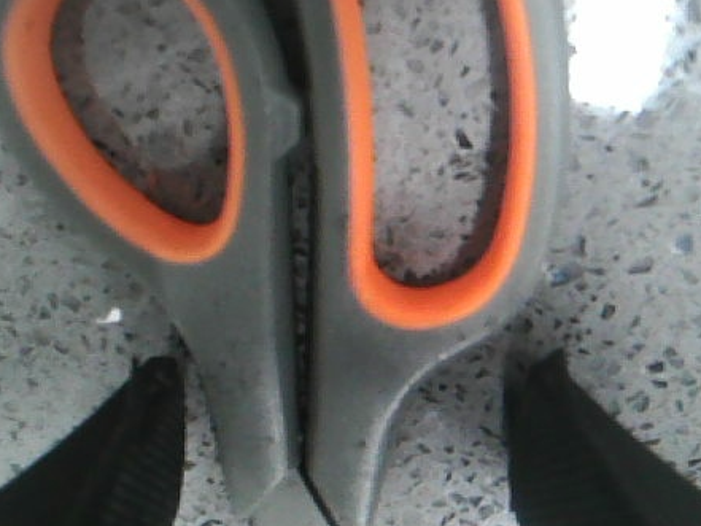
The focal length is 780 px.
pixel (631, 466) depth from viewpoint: 9 cm
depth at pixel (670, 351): 12 cm
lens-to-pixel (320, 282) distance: 11 cm
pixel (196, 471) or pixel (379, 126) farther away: pixel (196, 471)
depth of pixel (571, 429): 9 cm
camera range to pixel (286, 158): 10 cm
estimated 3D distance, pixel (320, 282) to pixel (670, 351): 6 cm
